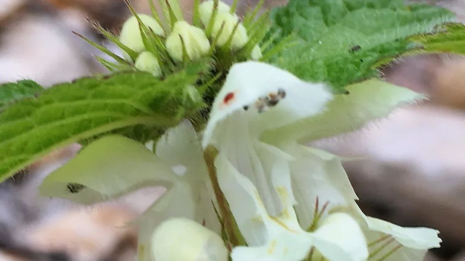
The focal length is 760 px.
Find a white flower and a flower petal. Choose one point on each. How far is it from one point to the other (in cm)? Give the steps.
White flower: pixel (298, 169), depth ≈ 7.6 cm
Flower petal: pixel (347, 111), depth ≈ 7.5 cm
Gap across the image ≈ 0.7 cm
Depth gap = 7.6 - 7.5 = 0.1 cm
Distance = √(gap across the image² + depth gap²) = √(0.7² + 0.1²) = 0.7 cm
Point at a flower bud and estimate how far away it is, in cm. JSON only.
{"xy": [189, 259], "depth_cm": 6.8}
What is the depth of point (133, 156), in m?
0.07
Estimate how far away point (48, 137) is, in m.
0.07
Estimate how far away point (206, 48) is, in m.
0.07
